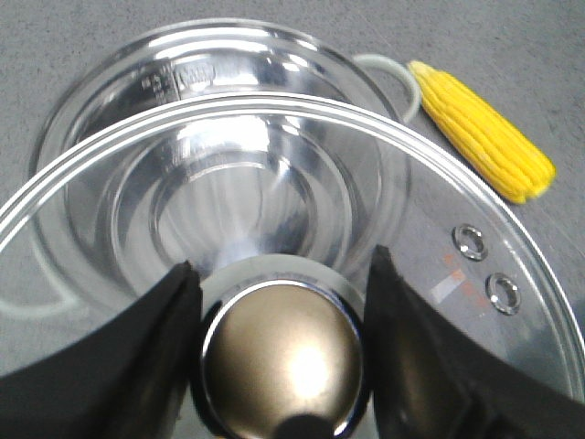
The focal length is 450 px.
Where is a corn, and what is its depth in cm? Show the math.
Position in the image: (506, 159)
Edge pixels: (409, 69), (542, 192)
Size in the image = √((542 - 409)² + (192 - 69)²) = 181 px
Real size ≈ 17.8 cm
Depth = focal length × real size / size in the image = 450 × 17.8 / 181 = 44.3 cm
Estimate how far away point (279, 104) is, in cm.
18.7
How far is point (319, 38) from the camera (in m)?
0.53
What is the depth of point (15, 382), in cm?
6.6
